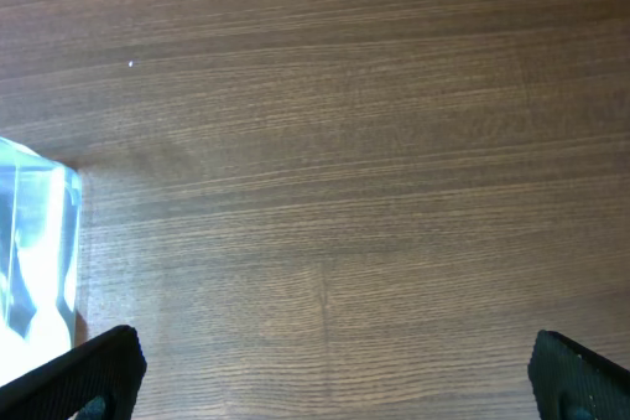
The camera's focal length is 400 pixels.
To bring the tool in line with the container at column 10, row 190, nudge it left.
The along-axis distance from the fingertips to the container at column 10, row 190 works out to 21 cm.
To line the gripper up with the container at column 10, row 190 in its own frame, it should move 25 cm left and 5 cm down.
